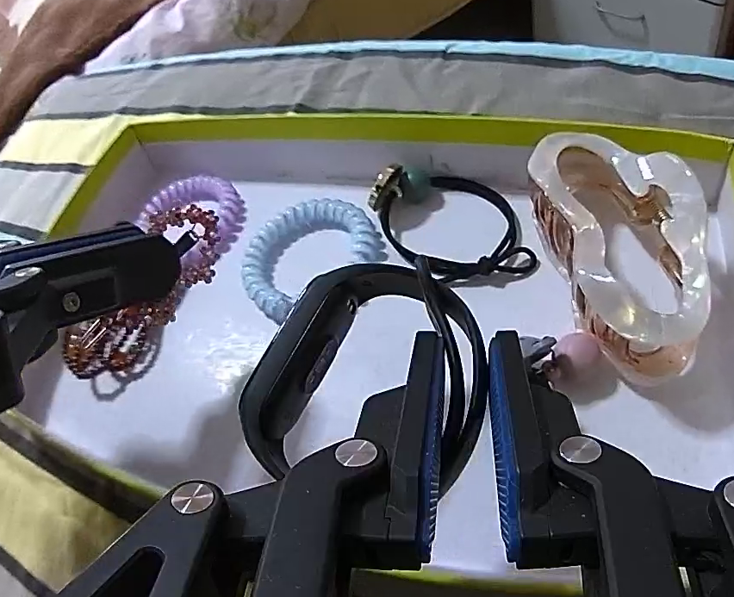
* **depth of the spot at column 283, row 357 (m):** 0.127
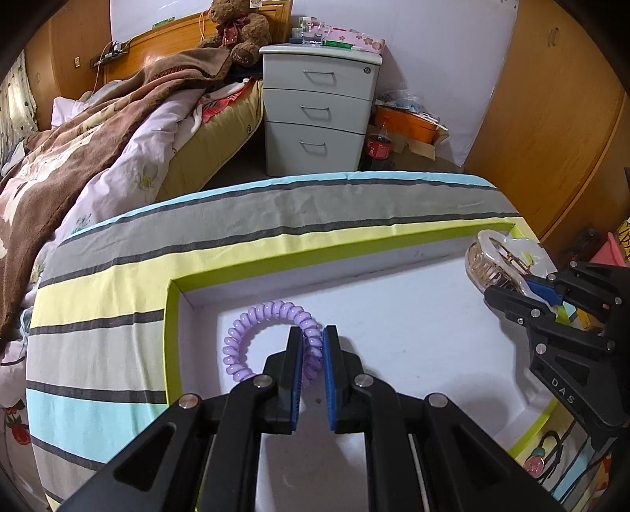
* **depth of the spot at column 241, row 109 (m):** 0.649
